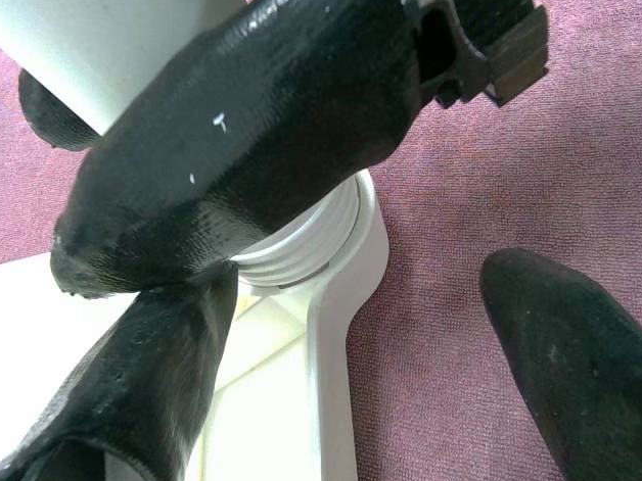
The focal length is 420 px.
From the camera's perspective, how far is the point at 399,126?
0.190ft

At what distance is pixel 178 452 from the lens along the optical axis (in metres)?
0.062

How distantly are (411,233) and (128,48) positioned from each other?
12.0 centimetres

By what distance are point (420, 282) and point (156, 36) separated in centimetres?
11.7

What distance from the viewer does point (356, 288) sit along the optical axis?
0.433 feet

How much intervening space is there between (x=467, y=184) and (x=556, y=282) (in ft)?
0.298

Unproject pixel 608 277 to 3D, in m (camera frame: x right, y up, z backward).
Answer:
(0.090, -0.012, -0.130)

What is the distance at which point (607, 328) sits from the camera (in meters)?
0.064

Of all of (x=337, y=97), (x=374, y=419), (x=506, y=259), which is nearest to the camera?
(x=337, y=97)

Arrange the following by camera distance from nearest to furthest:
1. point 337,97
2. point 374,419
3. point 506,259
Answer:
1. point 337,97
2. point 506,259
3. point 374,419

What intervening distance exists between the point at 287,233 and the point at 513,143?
0.107m

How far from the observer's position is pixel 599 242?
135 millimetres

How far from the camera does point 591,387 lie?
6.2cm

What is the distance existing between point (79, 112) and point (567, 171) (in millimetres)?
152

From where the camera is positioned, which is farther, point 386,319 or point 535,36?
point 386,319

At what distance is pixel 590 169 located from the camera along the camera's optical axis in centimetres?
14.6

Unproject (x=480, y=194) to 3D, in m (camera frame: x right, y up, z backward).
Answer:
(0.061, 0.018, -0.158)

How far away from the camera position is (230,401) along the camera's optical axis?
0.513 ft

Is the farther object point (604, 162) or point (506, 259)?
point (604, 162)

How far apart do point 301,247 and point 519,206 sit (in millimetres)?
89

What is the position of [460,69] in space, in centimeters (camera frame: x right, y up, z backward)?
(2.1, 2.5, -6.1)

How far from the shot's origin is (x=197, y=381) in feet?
0.231
